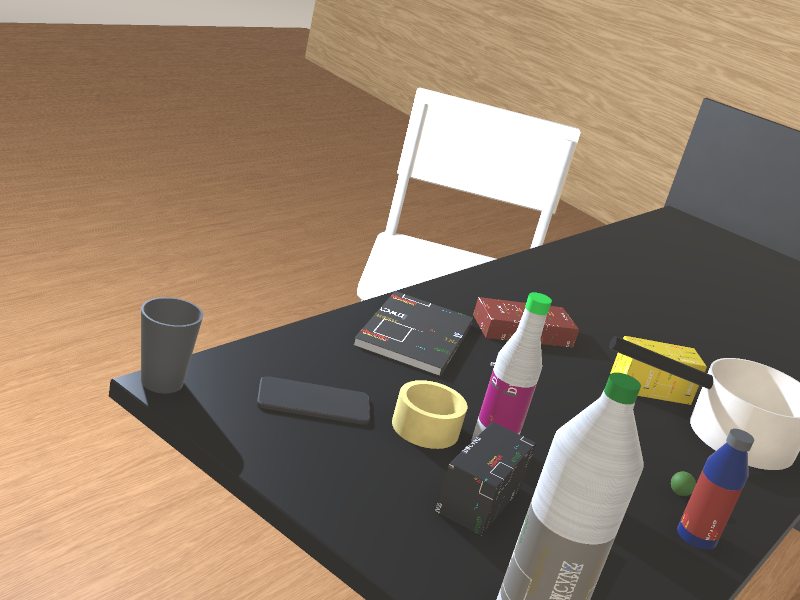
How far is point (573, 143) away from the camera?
241.0cm

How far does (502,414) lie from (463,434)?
8.8cm

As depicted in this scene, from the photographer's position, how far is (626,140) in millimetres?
4465

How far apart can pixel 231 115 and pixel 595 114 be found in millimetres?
1770

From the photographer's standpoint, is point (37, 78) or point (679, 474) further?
point (37, 78)

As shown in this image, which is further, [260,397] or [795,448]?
[795,448]

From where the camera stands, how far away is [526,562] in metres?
0.958

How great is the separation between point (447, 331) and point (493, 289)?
269 millimetres

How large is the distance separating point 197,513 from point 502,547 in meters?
1.124

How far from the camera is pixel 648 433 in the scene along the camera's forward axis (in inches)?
57.73

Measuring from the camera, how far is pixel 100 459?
86.17 inches

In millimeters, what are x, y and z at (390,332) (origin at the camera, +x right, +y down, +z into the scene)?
(-15, 52, 1538)

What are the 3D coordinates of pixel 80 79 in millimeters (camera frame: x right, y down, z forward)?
(-1568, -1082, 4762)

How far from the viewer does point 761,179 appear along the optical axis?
246.0 cm

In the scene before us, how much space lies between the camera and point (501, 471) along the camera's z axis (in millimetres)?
1151

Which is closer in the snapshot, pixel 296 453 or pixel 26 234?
pixel 296 453

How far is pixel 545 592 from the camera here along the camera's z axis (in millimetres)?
951
